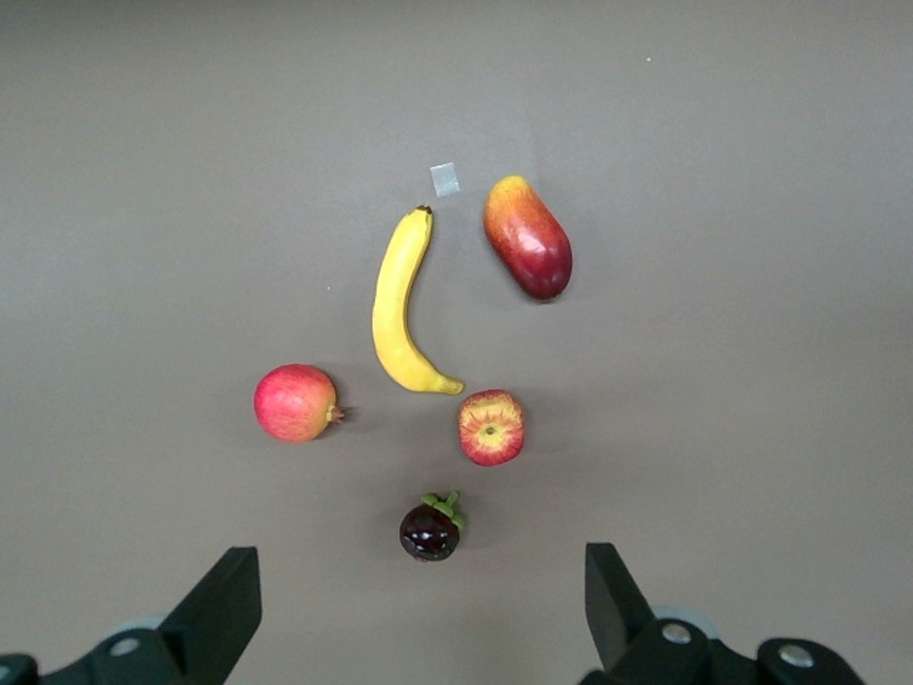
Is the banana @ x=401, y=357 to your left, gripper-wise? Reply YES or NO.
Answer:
YES
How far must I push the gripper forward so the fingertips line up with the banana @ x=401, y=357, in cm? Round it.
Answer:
39 centimetres
